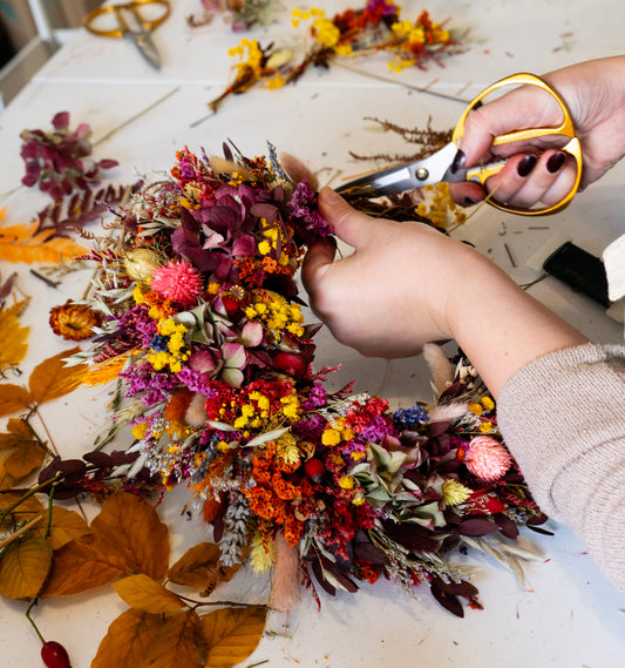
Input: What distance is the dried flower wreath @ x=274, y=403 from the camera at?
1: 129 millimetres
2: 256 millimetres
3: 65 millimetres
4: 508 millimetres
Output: 4: 508 millimetres
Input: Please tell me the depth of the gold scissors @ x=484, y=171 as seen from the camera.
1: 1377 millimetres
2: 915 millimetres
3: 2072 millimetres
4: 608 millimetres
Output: 4: 608 millimetres
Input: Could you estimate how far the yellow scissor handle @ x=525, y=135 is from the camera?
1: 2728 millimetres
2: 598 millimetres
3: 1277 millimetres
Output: 2: 598 millimetres
